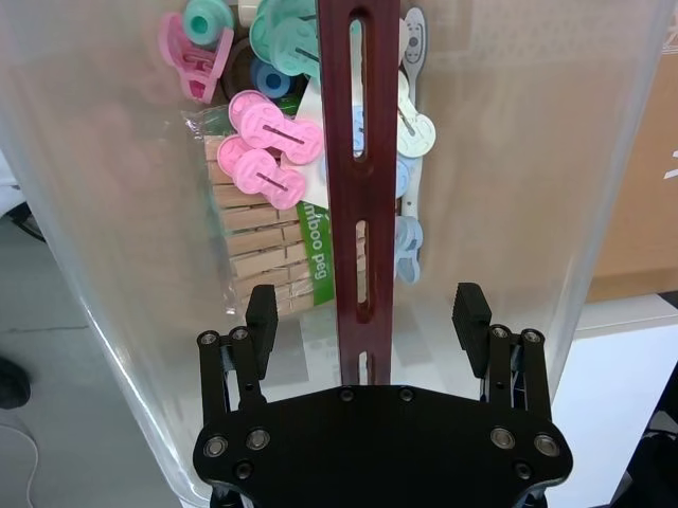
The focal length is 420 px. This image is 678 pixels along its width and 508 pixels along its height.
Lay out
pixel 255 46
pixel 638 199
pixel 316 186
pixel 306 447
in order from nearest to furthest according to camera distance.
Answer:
pixel 306 447 → pixel 255 46 → pixel 316 186 → pixel 638 199

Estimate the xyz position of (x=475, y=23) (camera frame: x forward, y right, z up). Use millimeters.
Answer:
(256, 86, 144)

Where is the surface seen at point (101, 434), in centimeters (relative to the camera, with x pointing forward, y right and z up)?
(108.9, -62.4, -47.6)

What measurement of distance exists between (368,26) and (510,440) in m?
0.114

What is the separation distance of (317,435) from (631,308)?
0.405 metres

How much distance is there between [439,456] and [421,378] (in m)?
0.173

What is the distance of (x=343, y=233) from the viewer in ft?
0.426

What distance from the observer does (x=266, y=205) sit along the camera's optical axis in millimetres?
263

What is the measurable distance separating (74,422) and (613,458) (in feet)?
3.837

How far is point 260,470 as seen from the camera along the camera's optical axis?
0.337 ft

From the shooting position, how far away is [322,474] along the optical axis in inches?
3.99

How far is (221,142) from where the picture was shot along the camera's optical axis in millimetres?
231

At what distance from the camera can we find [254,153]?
21.5 centimetres

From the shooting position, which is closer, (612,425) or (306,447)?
(306,447)

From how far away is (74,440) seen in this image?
1.088m

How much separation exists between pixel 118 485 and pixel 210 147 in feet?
4.364

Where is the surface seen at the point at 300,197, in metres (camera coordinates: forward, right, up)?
(0.254, -0.022, 0.035)

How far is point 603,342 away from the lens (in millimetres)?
377

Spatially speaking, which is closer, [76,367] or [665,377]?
[665,377]

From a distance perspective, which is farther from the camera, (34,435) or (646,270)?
(34,435)

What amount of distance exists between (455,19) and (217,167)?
0.171 meters

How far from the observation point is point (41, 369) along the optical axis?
38.11 inches

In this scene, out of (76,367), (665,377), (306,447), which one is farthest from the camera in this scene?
(76,367)
